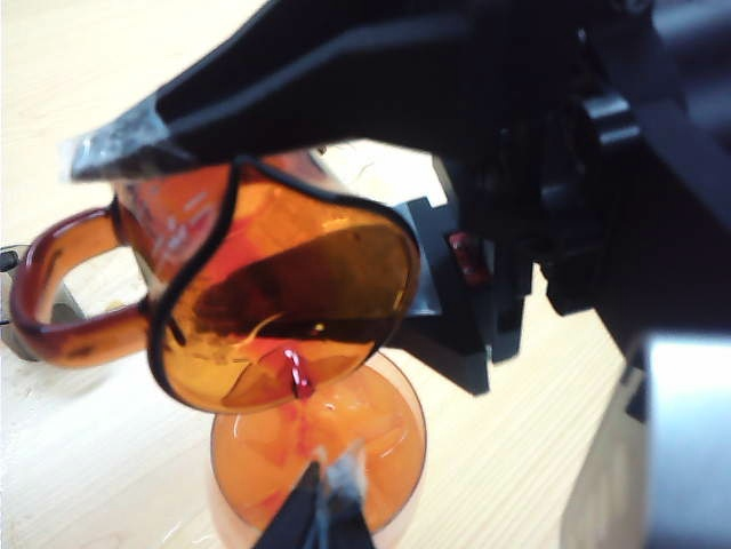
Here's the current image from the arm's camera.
Q: Which of point (31,485) and the red drip seen at (298,375) is at the greater distance from the camera?
A: I think point (31,485).
Q: Report the depth value at the tilted cup seen at (275,297). I need it in inches.
A: About 4.3 inches from the camera.
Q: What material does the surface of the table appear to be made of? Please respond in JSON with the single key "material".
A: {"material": "wood"}
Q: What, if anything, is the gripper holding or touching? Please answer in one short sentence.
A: The gripper appears to be holding a translucent amber cup with a handle and a dark rim.
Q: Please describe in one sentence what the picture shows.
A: A black robotic gripper with tape on its fingertips tilts a translucent amber vessel above a round container that appears orange, on a pale wooden surface.
Q: Give me the range from the camera to point (133,241). I need it in inches.
A: 4.4 inches or so.
